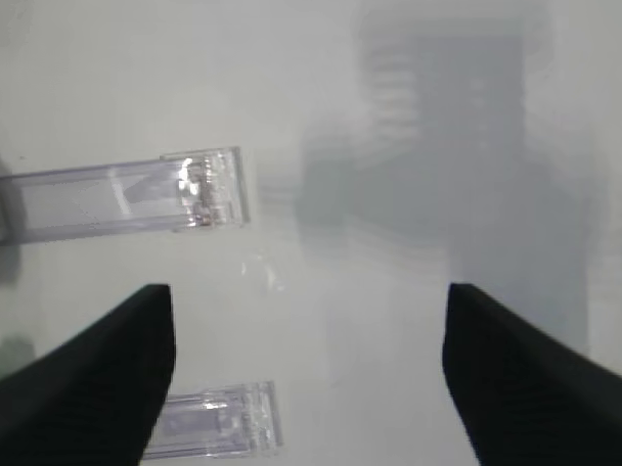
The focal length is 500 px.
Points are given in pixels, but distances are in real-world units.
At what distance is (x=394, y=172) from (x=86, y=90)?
0.492ft

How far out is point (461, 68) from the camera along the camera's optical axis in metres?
0.229

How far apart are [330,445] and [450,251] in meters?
0.124

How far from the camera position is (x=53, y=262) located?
252 millimetres

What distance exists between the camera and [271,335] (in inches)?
10.32

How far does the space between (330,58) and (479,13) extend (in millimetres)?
69

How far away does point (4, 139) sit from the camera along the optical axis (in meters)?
0.237

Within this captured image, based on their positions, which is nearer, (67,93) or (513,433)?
(513,433)

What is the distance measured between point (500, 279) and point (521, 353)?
17.7cm

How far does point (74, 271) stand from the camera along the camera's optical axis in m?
0.254

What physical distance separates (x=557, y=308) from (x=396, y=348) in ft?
0.274

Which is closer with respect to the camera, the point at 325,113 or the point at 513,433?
the point at 513,433

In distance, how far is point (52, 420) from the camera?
0.068m

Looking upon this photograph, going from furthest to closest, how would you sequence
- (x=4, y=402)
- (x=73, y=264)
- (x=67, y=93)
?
(x=73, y=264)
(x=67, y=93)
(x=4, y=402)

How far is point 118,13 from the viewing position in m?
0.224

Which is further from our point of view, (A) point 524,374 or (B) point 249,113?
(B) point 249,113

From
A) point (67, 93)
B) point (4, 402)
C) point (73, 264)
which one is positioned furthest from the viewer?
point (73, 264)

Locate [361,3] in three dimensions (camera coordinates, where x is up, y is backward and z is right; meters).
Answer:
(0.103, -0.222, 0.023)

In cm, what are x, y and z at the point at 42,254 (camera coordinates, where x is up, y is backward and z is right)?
(-1.1, -25.1, -13.4)

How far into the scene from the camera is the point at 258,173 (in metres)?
0.241

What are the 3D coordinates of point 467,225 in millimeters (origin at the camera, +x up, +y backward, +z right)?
(4, -247, 77)

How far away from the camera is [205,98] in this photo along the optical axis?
0.763 feet

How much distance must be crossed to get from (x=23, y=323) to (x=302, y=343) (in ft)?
0.472
